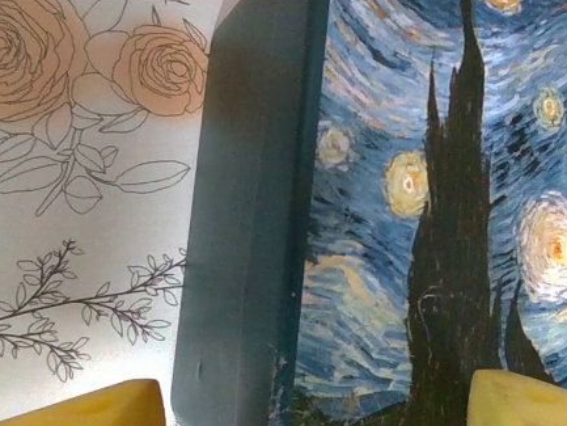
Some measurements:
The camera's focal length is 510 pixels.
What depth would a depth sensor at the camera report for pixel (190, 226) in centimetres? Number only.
14.7

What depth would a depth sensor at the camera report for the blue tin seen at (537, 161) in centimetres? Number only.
10.3

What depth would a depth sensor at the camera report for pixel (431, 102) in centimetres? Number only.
9.2

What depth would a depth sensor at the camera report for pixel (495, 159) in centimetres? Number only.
9.8

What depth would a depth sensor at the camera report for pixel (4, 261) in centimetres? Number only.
12.8

